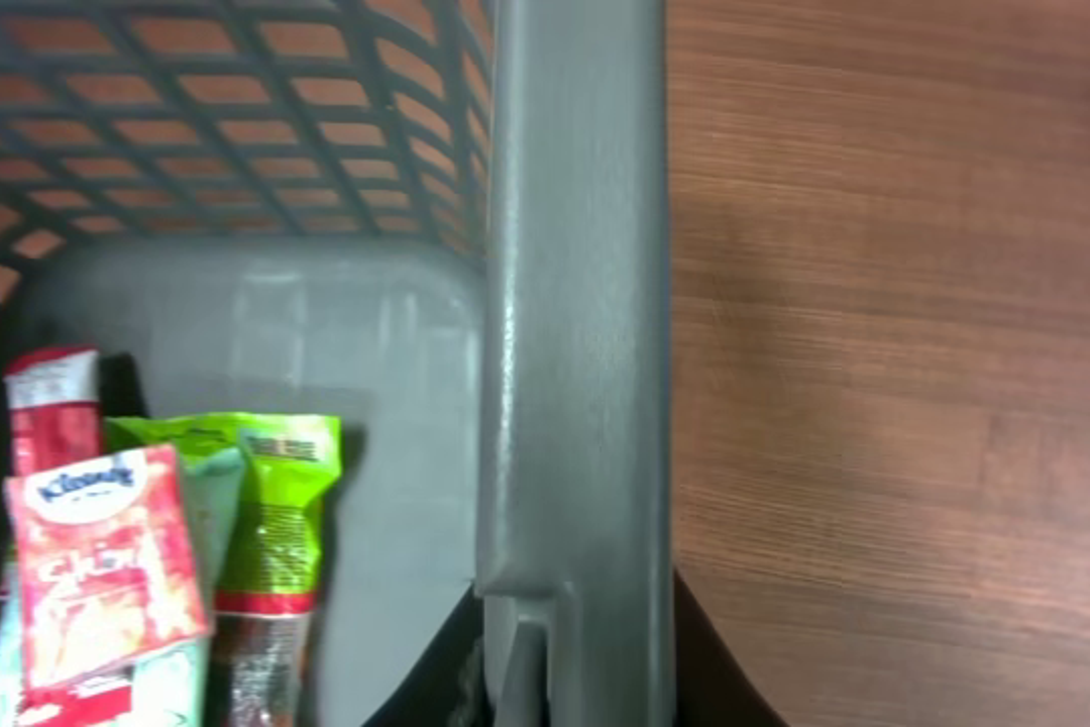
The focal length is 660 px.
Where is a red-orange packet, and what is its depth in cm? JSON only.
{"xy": [114, 608], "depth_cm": 23.1}
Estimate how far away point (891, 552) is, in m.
0.327
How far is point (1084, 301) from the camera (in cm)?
35.0
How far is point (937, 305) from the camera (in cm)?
34.8
